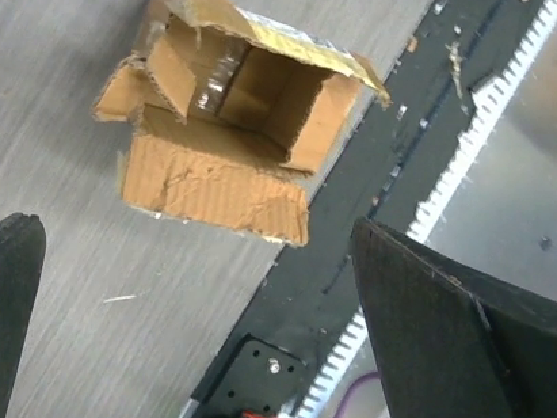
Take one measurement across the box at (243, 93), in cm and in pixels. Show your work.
Actual size: about 11.8 cm
Opposite edges: (190, 218), (275, 21)
Apparent size = sqrt((275 - 190)^2 + (218 - 21)^2) = 215 px
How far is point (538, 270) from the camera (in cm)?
55.3
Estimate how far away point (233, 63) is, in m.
0.384
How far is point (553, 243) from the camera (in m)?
0.553
